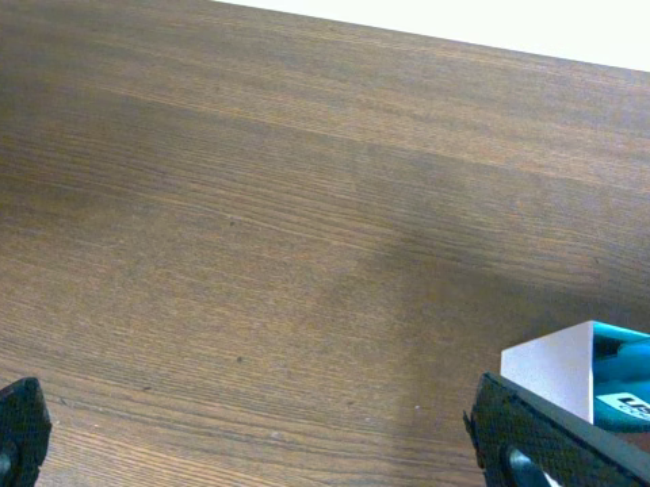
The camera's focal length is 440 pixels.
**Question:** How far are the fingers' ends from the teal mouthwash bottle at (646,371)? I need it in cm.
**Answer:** 22

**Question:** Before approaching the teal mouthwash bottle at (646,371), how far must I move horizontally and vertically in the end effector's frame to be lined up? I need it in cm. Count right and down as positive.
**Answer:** [18, 7]

